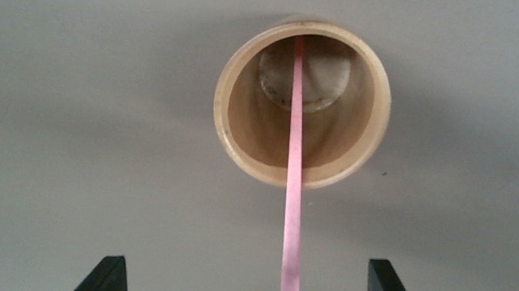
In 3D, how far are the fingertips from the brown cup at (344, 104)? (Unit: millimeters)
152mm
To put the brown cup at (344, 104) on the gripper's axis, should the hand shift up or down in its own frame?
up
